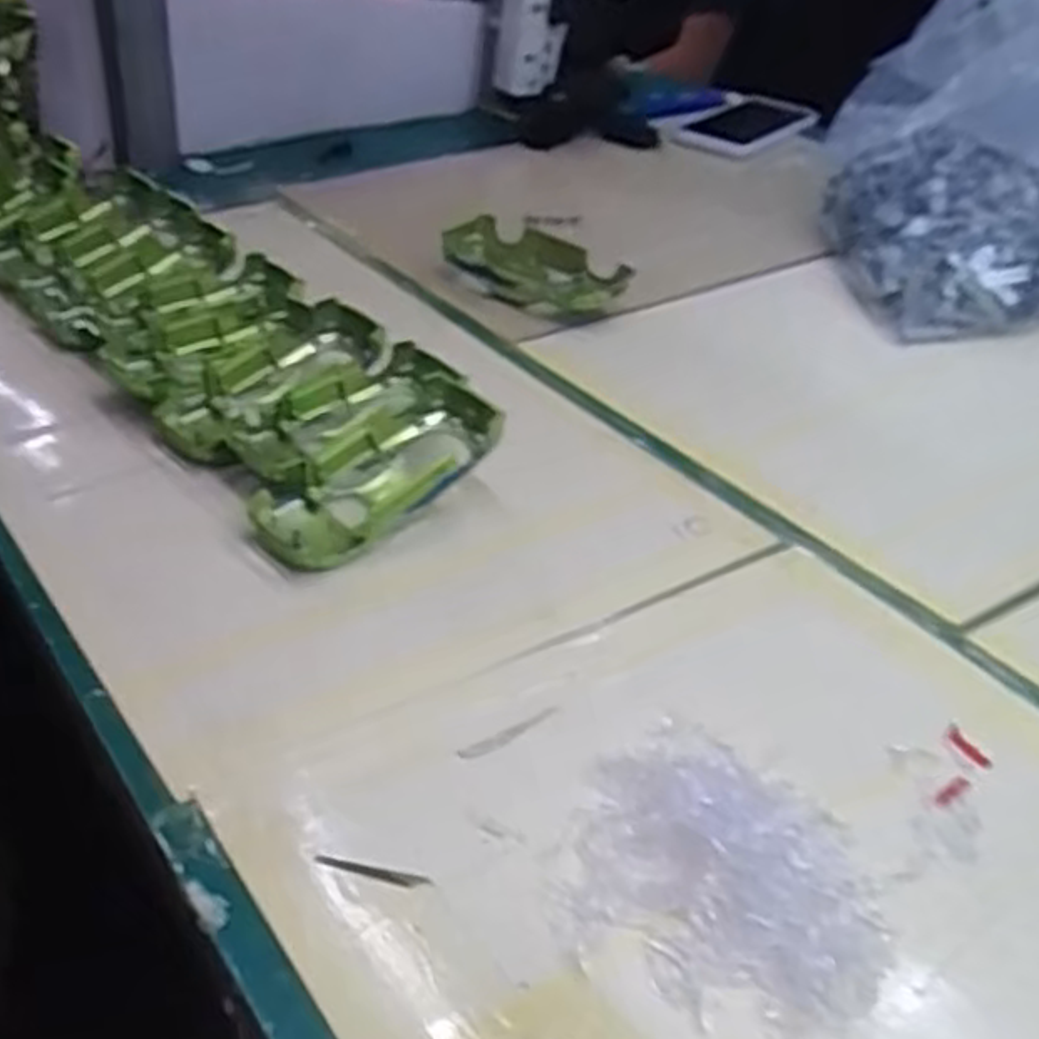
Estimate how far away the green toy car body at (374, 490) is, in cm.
53.5
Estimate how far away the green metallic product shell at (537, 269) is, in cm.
74.6
